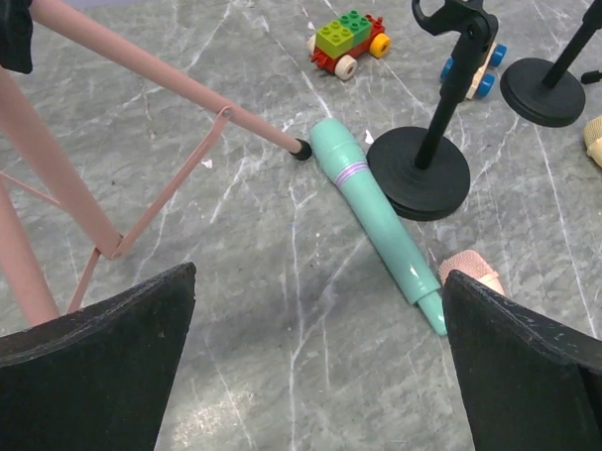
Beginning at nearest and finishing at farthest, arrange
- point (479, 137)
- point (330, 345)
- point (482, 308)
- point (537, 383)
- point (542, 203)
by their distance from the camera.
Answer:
point (537, 383) < point (482, 308) < point (330, 345) < point (542, 203) < point (479, 137)

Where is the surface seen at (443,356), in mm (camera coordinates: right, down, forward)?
(126, 115, 368)

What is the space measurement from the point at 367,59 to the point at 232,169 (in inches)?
9.29

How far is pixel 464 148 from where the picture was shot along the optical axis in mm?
481

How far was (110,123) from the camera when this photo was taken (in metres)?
0.464

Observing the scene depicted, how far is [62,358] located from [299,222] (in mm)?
344

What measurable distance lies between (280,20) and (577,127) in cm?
40.5

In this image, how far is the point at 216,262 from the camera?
39.8cm

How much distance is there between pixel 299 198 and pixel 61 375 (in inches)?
14.19

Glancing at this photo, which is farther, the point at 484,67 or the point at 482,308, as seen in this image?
the point at 484,67

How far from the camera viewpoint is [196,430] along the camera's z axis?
13.05 inches

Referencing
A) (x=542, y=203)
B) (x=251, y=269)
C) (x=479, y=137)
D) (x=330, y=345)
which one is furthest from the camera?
(x=479, y=137)

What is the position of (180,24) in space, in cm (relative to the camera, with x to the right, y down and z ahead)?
(-14.8, -25.1, 54.4)

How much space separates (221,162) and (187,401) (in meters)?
0.231

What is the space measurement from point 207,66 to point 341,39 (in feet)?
0.525

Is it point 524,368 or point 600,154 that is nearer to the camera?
point 524,368

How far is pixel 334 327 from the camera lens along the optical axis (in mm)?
375

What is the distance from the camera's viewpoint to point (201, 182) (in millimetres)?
436

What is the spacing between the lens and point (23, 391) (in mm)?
72

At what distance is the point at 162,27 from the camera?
0.539 meters

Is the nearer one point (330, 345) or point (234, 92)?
point (330, 345)

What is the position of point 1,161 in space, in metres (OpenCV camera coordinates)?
(-0.288, -0.062, 0.434)

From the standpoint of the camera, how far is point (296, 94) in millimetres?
501
